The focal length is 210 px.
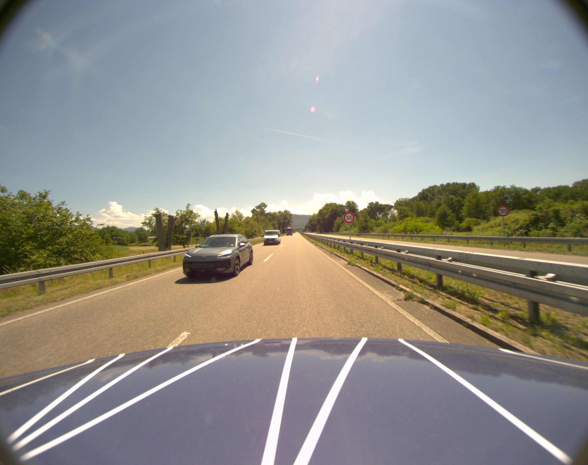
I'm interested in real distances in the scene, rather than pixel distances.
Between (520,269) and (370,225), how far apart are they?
146ft

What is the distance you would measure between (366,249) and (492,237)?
14759 mm

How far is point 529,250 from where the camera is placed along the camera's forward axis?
11.5 m

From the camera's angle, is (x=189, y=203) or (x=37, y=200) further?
(x=189, y=203)

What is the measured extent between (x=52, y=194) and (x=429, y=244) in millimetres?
26229

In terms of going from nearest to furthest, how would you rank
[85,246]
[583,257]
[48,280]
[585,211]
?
[48,280] < [583,257] < [85,246] < [585,211]

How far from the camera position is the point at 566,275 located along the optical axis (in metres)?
6.34

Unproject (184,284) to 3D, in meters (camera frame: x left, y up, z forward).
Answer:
(3.79, -1.69, 7.08)

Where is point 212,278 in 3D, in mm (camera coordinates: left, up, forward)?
(3122, -1665, 7842)

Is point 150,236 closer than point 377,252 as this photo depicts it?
No

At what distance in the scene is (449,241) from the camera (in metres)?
20.3

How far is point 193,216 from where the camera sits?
4034cm

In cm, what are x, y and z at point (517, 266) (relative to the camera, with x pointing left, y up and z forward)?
(-850, -122, 788)

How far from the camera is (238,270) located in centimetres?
787

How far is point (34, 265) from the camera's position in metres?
8.31

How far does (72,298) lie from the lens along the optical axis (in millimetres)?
5626

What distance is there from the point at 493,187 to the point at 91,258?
359ft

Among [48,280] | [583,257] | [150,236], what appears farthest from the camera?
[150,236]

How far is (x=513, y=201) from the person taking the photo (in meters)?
68.0

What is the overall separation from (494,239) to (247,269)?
648 inches

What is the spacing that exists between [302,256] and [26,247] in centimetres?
1259

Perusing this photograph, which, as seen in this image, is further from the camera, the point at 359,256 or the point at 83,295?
the point at 359,256

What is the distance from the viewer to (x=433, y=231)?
88.5 feet
